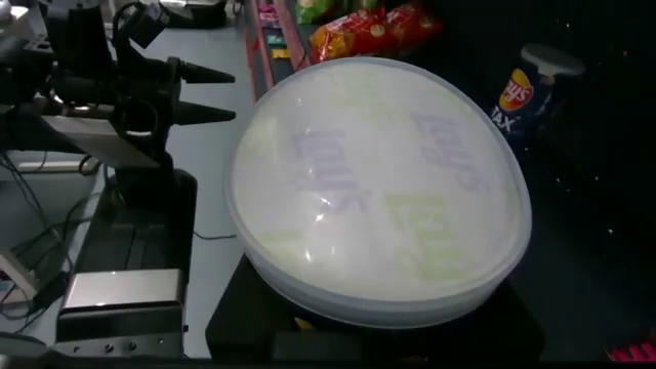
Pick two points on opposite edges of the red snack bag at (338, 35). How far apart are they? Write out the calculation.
Actual size ≈ 16.5 cm
Edge pixels: (311, 40), (387, 29)
Apparent size = √((387 − 311)² + (40 − 29)²) = 77 px
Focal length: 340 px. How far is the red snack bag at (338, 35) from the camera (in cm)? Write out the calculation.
Distance from the camera = focal length × actual size / apparent size = 340 × 16.5 / 77 = 72.9 cm
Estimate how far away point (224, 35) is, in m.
2.749
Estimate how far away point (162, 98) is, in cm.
37.6
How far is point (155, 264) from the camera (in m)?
0.439
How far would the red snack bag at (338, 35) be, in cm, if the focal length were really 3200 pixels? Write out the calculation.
Distance from the camera = focal length × actual size / apparent size = 3200 × 16.5 / 77 = 685.7 cm
